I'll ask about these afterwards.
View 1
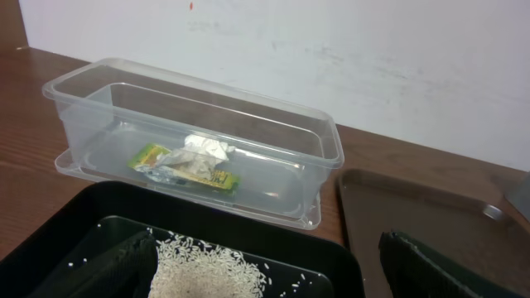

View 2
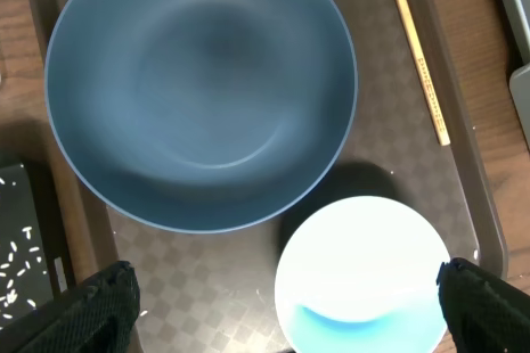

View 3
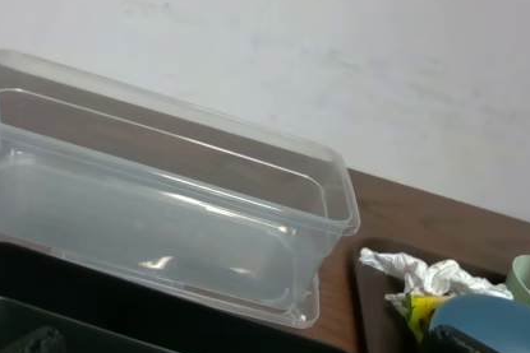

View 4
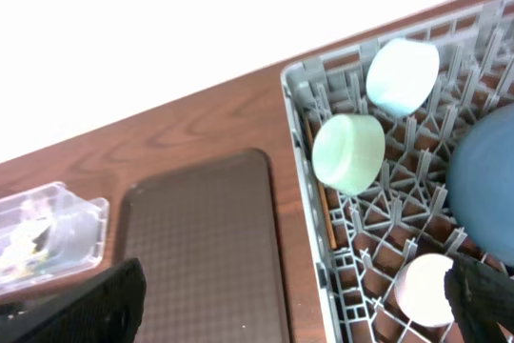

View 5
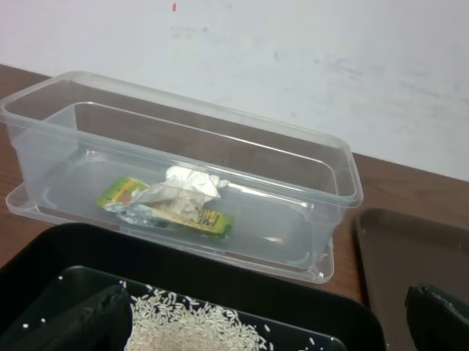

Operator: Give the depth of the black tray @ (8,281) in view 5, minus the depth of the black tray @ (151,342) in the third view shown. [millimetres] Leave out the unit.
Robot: -54
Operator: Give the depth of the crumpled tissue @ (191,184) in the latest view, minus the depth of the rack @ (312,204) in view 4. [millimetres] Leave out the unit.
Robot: -137
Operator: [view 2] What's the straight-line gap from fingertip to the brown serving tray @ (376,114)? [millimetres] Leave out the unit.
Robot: 223
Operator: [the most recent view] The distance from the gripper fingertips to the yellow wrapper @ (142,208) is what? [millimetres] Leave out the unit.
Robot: 241
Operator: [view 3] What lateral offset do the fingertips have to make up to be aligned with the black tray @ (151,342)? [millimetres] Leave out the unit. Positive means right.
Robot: -61
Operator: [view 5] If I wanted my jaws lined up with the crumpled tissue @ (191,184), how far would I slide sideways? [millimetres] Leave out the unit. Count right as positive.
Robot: -64
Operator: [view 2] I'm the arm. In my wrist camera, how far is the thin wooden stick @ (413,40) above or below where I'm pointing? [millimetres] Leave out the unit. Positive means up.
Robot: 19
